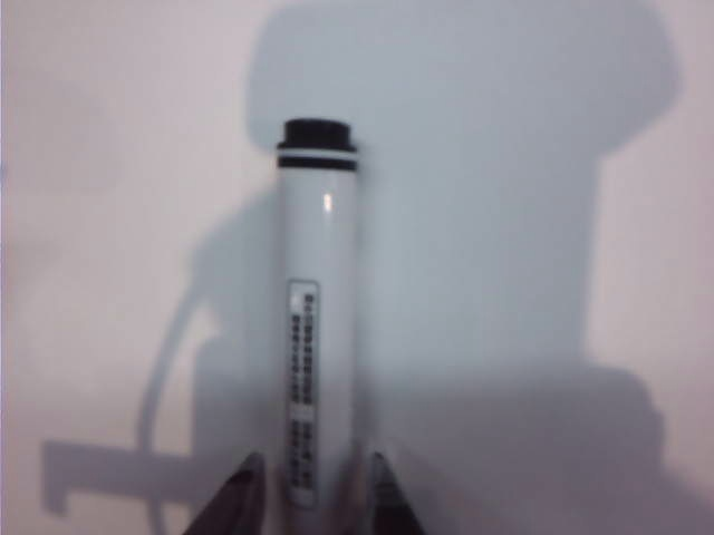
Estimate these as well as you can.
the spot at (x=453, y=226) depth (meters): 0.10
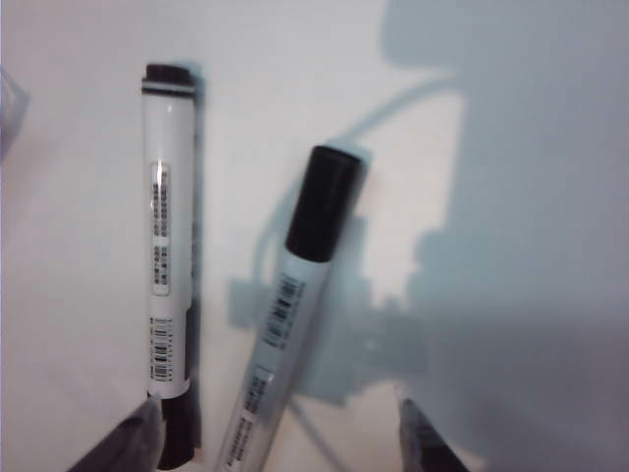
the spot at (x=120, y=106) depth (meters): 0.16
